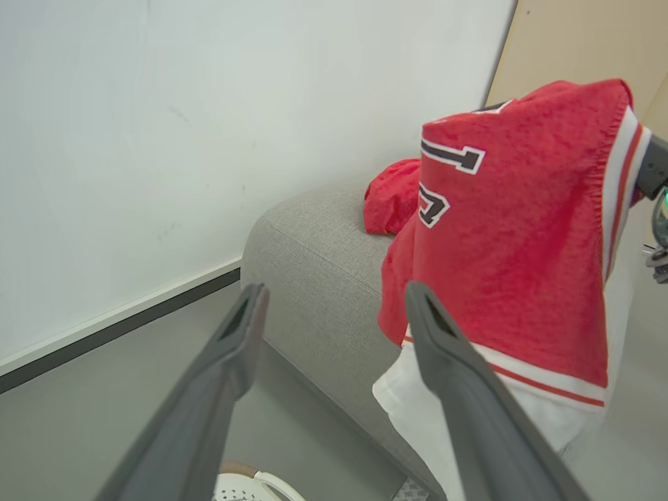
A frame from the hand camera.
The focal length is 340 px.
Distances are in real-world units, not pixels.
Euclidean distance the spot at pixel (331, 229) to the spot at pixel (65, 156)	436 mm
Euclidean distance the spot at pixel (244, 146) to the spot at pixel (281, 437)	600 mm
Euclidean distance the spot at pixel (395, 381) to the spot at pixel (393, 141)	1068 mm
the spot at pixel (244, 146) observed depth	764 mm
